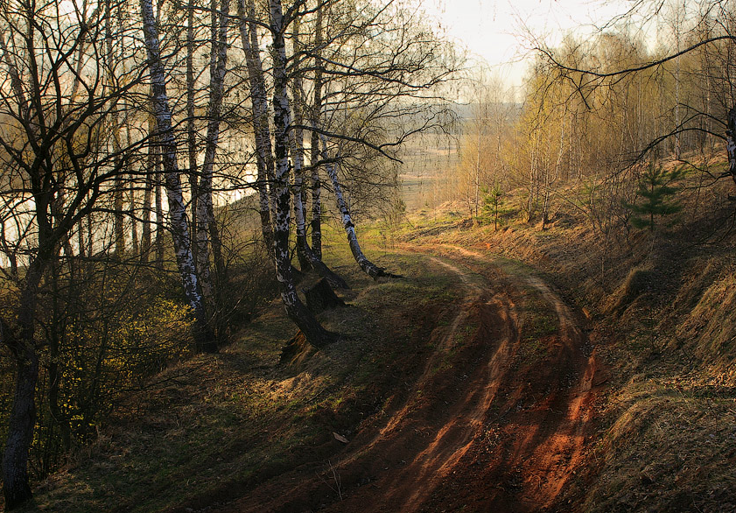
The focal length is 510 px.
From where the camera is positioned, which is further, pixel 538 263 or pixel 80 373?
pixel 538 263

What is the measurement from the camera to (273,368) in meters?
11.1

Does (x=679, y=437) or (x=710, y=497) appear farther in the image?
(x=679, y=437)

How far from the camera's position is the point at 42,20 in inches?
225

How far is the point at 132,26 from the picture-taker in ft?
23.4

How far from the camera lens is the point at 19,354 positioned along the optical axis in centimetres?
637

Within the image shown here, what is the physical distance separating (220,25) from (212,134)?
112 inches

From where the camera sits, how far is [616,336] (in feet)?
34.6

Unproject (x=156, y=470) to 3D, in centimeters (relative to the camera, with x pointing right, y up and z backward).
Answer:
(-289, -293, -724)

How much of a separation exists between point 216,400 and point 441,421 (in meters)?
4.12

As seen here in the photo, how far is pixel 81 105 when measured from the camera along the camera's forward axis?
574 centimetres

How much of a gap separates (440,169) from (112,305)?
44.1 metres

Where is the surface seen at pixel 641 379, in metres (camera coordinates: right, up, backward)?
(4.52, -2.03, -8.10)

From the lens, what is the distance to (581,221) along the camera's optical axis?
2079cm

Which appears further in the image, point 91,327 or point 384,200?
point 384,200

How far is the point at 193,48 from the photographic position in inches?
381

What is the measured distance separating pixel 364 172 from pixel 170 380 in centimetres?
736

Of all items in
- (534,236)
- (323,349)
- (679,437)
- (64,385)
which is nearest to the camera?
(679,437)

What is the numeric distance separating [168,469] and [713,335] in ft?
29.1

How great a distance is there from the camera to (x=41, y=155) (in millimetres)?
5849

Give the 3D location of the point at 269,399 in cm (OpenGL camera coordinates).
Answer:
(-175, -256, -928)

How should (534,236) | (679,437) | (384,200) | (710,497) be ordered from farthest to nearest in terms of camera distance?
(534,236)
(384,200)
(679,437)
(710,497)

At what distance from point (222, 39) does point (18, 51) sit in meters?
5.10
